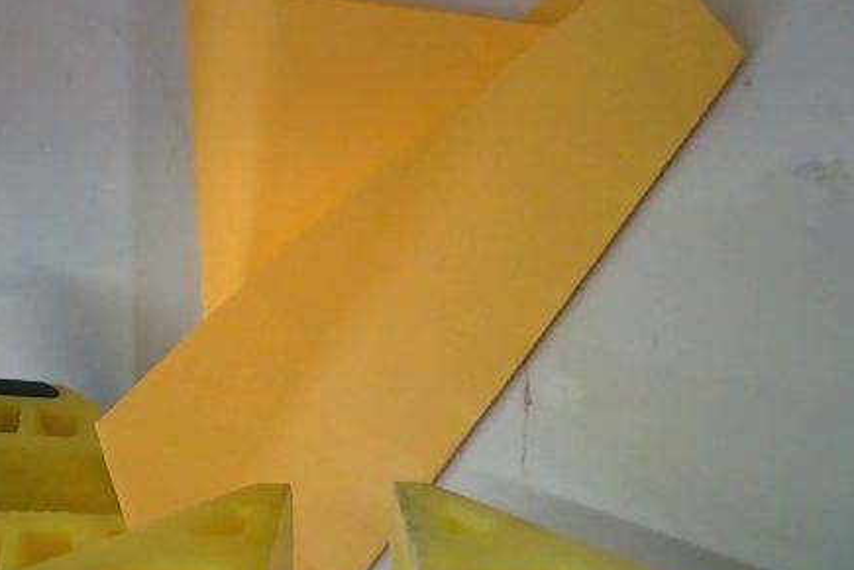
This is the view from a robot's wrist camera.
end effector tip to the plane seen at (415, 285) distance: 3.1 cm
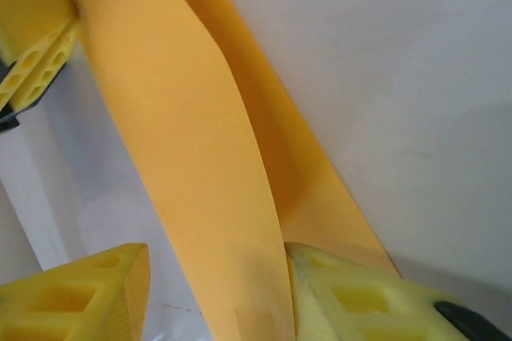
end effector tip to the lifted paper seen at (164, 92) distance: 6.6 cm
